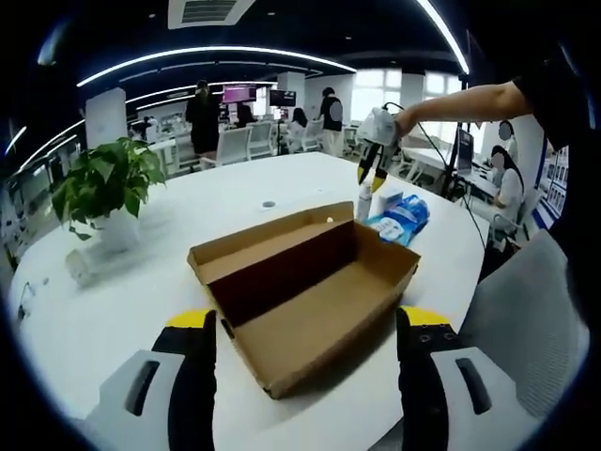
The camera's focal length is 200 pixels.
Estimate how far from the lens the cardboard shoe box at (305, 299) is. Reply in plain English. The cardboard shoe box at (305, 299) is at a depth of 0.32 meters.
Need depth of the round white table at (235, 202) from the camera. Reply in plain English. The depth of the round white table at (235, 202) is 0.62 meters.
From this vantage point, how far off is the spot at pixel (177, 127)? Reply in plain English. Measured from the camera, the spot at pixel (177, 127) is 4.19 meters away.
